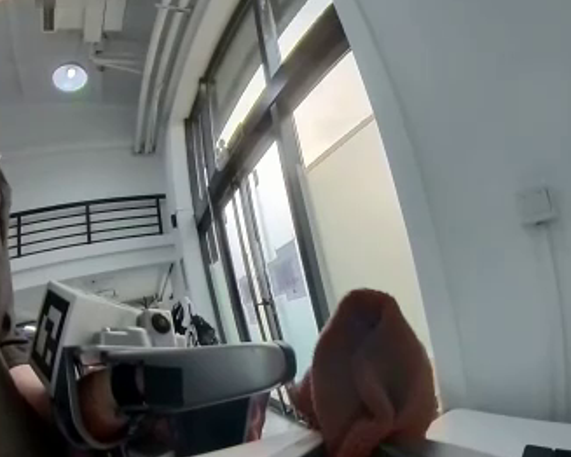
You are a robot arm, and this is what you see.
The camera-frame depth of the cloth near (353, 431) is 7.4 cm.
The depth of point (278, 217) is 208.9 cm.
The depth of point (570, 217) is 38.2 cm.
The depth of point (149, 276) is 484.2 cm.
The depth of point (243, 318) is 276.4 cm.
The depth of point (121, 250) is 456.5 cm.
